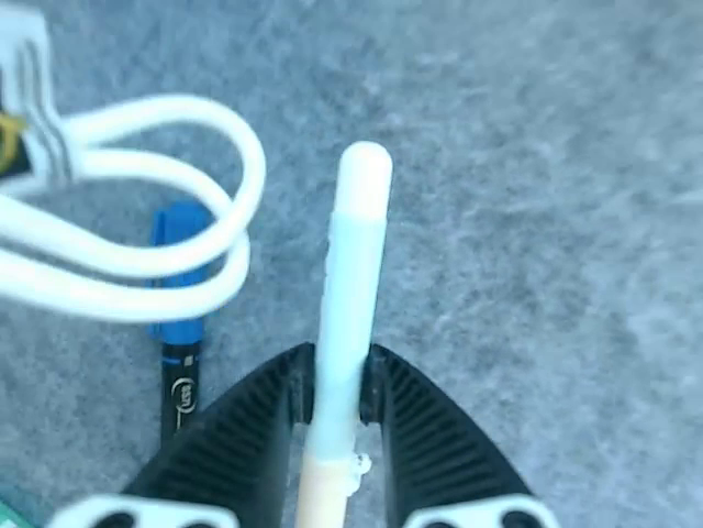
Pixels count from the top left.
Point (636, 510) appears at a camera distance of 6.1 in.
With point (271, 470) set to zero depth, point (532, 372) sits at 2.4 in.
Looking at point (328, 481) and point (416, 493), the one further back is point (328, 481).
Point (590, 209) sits 5.6 in from the camera.
